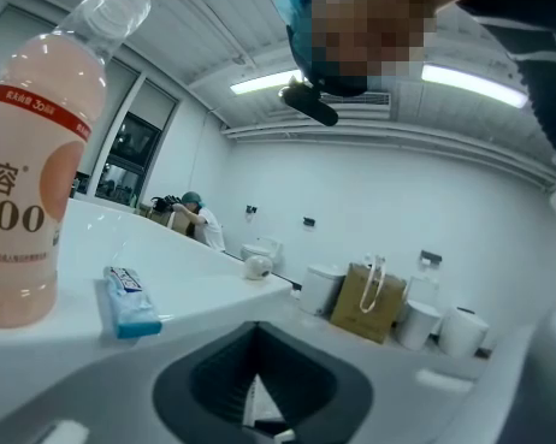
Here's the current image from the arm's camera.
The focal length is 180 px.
Depth of pixel (237, 151) minus depth of pixel (312, 203)?
a: 1.31 meters b: 3.09 meters c: 0.86 meters d: 2.01 meters
c
closer to camera: pixel (206, 272) or pixel (195, 90)?
a: pixel (206, 272) b: pixel (195, 90)
a
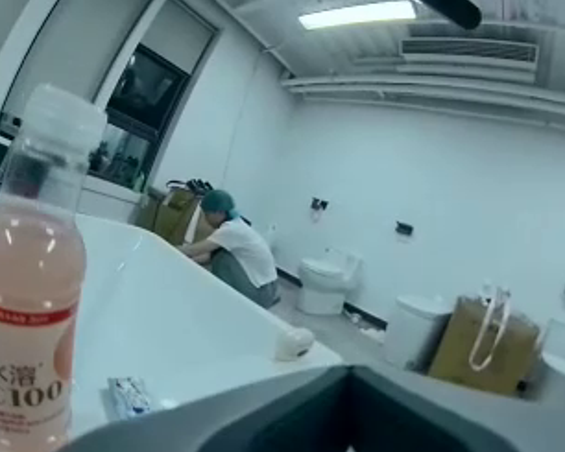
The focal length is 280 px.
Depth of pixel (283, 71) minus depth of pixel (351, 187)?
a: 0.97 meters b: 2.98 meters c: 0.55 meters d: 1.70 meters
c
closer to camera: pixel (311, 93) or pixel (438, 307)?
a: pixel (311, 93) b: pixel (438, 307)
b
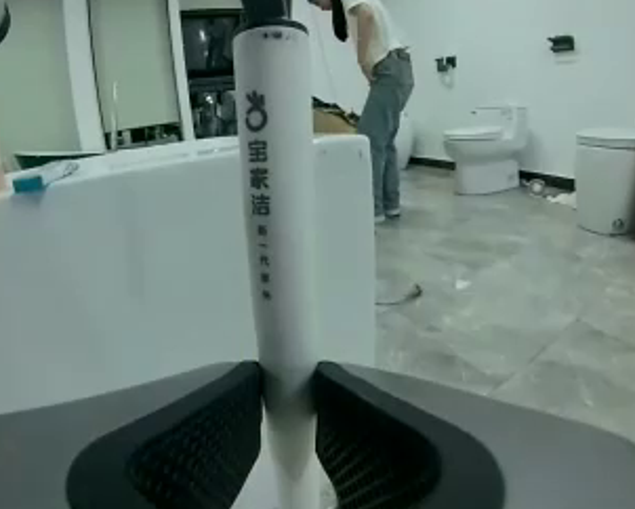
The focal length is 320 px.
Depth of pixel (194, 78) minus depth of pixel (537, 179)?
a: 0.63 meters b: 1.02 meters c: 0.39 meters d: 0.24 meters
a
closer to camera: pixel (568, 169) or pixel (482, 83)?
a: pixel (568, 169) b: pixel (482, 83)
a
